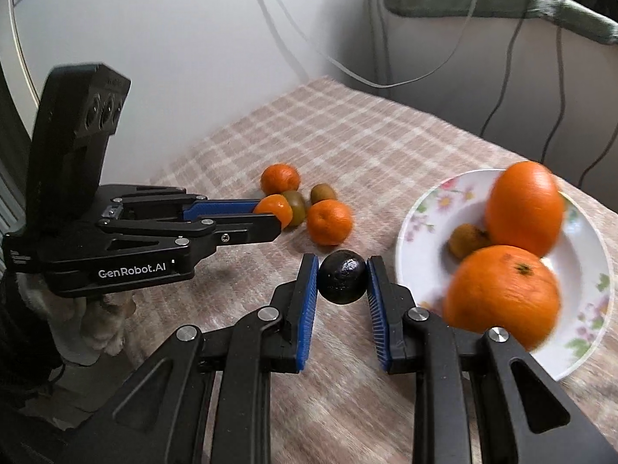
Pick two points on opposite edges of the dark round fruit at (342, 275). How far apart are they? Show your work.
Actual size ≈ 2.6 cm
Edge pixels: (342, 249), (342, 305)
Size in pixels = 305 − 249 = 56 px
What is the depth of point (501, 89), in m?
0.356
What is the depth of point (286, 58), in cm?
42.8
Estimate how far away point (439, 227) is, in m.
0.195
